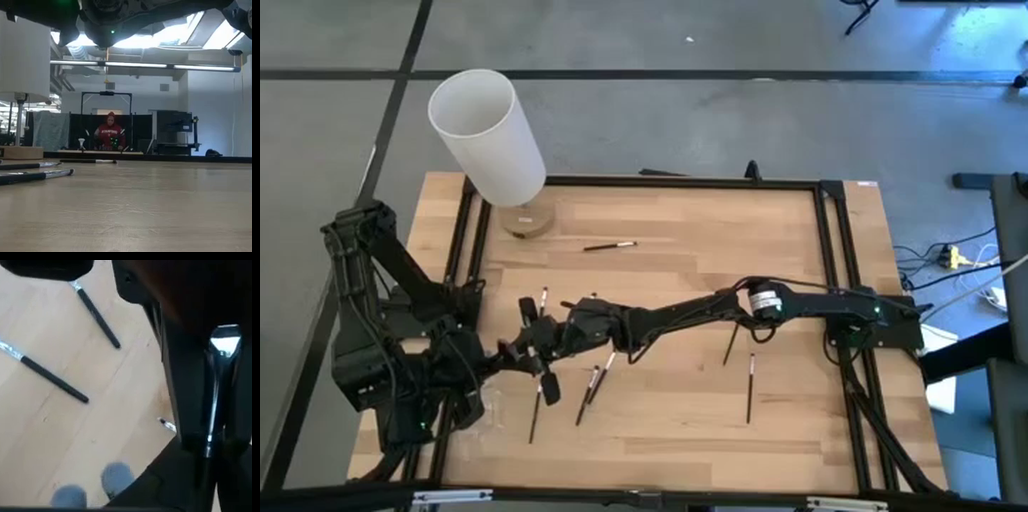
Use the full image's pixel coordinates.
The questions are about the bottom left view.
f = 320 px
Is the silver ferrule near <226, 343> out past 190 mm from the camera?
No
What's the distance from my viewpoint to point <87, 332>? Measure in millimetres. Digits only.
352
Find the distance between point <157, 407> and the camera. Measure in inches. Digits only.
12.8
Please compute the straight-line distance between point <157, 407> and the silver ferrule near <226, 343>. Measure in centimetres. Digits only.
24.7
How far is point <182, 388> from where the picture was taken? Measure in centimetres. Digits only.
8.8
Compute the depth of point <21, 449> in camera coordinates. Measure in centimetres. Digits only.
31.9
